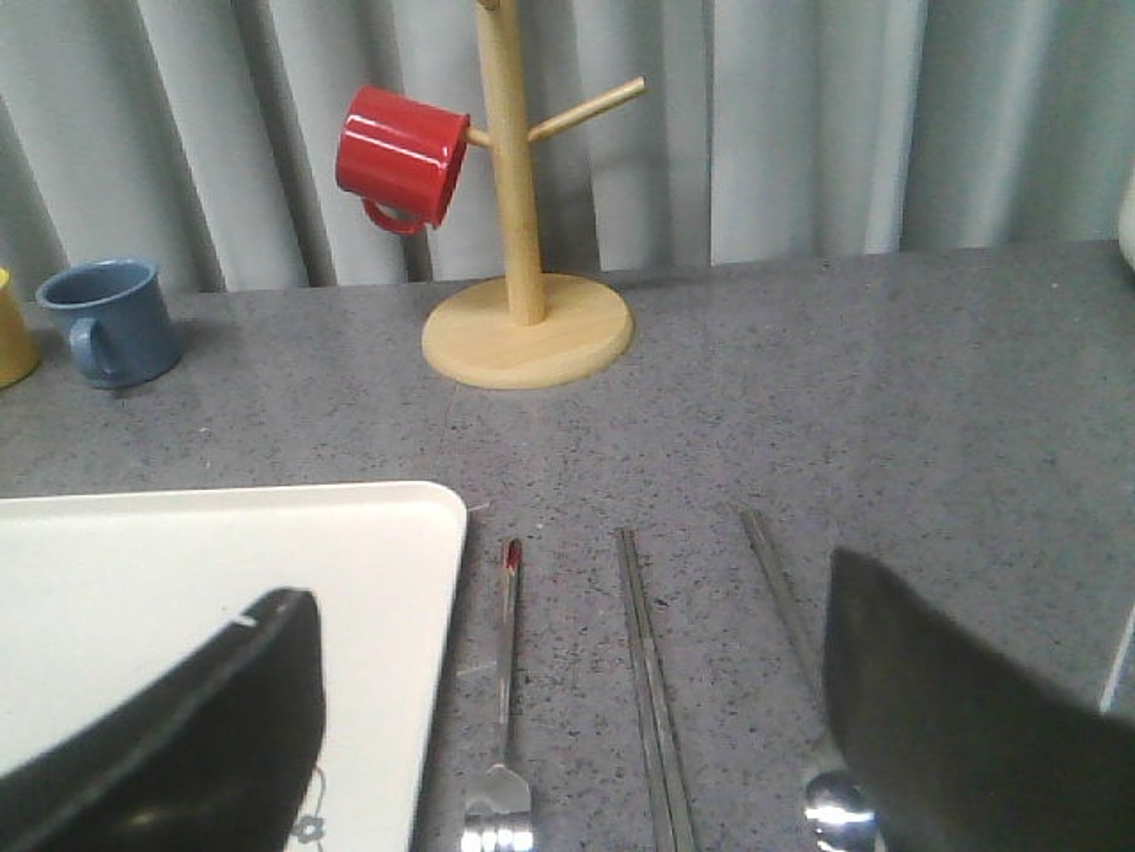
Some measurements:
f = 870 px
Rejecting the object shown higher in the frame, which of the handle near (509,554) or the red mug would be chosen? the handle
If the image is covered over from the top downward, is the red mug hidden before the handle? yes
